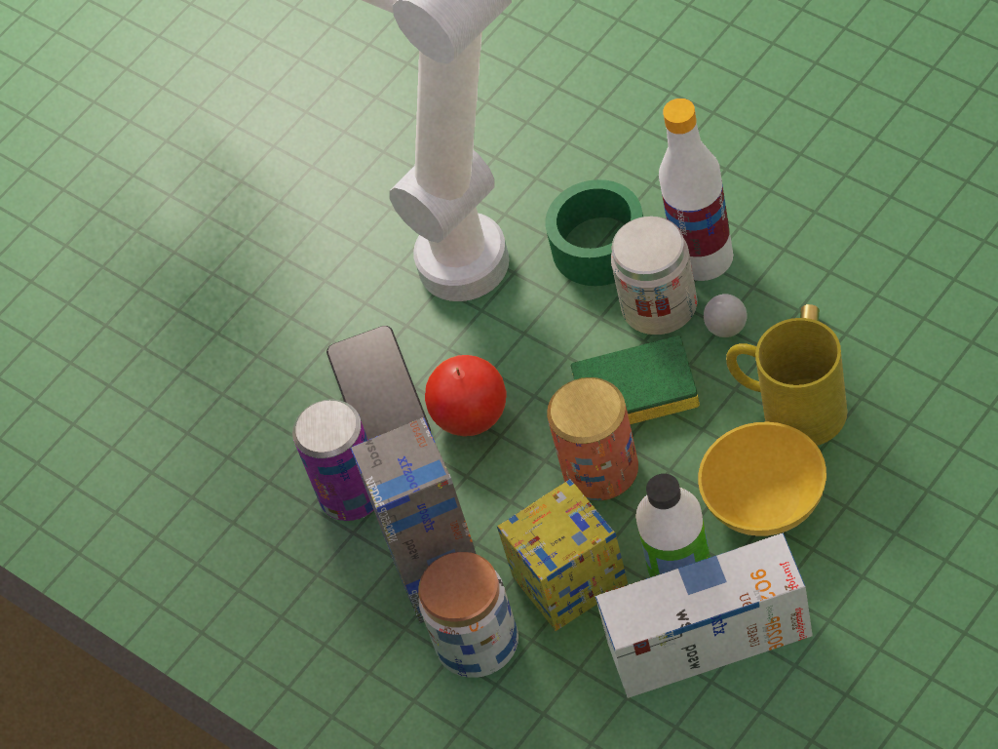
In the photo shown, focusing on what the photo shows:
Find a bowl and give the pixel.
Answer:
(762,478)

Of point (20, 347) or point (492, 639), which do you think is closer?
point (492, 639)

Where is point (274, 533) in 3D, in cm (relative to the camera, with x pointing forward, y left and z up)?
(267.5, 21.9, -15.5)

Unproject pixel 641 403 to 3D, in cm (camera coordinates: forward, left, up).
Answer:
(266.1, -13.8, -2.8)

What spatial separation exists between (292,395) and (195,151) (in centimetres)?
35.5

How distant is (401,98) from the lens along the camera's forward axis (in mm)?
2969

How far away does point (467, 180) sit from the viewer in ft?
8.78

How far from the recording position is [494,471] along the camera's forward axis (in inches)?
105.30

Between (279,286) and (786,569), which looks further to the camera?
(279,286)

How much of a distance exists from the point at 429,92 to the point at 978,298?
1.955ft

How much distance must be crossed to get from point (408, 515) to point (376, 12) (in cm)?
79.9

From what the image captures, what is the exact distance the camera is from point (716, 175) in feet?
8.72

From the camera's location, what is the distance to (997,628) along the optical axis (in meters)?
2.49

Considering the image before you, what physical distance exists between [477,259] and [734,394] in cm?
30.4

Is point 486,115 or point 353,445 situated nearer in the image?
point 353,445

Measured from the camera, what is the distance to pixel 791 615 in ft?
8.12

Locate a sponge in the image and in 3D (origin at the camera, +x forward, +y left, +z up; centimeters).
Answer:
(646, 377), at (267.7, -14.4, -0.3)

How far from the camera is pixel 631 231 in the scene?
8.796ft

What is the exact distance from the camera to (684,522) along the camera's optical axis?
2.47 m
